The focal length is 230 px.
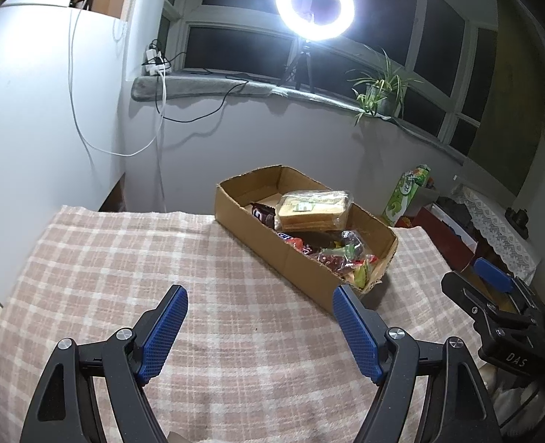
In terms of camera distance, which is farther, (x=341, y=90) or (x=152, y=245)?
(x=341, y=90)

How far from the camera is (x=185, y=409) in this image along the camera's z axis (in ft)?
0.46

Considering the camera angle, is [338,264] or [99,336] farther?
[338,264]

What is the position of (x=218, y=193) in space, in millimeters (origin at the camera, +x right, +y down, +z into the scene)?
(-80, -42, 330)

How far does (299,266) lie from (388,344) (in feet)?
0.65

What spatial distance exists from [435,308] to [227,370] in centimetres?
35.1

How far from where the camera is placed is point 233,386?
0.17 meters

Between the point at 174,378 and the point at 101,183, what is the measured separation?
0.57 m

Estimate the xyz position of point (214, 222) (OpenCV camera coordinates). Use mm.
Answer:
(-93, 1, 359)

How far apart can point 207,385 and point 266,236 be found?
18.7 centimetres

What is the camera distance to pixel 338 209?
315 mm

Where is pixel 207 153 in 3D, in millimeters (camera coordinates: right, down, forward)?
(-209, -225, 701)

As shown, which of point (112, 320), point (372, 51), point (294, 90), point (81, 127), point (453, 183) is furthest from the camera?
point (372, 51)

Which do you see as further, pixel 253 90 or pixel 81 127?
pixel 253 90

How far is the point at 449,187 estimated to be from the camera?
3.332ft

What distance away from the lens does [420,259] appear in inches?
15.80

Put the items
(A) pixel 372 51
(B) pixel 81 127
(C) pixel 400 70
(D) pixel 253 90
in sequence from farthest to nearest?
(C) pixel 400 70, (A) pixel 372 51, (D) pixel 253 90, (B) pixel 81 127

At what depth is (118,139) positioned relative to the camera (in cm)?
56.8

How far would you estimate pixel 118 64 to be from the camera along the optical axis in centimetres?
41.8

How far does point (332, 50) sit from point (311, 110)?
3.058 ft

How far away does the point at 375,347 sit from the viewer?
6.7cm

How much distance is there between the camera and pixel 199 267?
283 millimetres

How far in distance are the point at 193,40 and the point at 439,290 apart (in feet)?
5.26
